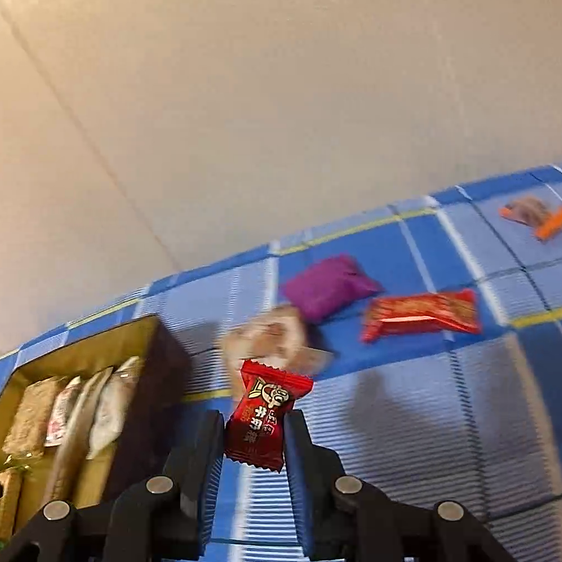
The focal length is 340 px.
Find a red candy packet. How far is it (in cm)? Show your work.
Pixel: (266, 419)
Edges: (250, 465), (279, 369)
Apparent size = √((279 − 250)² + (465 − 369)²) = 100 px
True size ≈ 3.8 cm
Depth = focal length × true size ÷ apparent size = 340 × 3.8 ÷ 100 = 12.9 cm
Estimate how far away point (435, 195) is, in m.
0.292
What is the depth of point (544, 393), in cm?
13.4
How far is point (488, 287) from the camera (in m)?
0.197
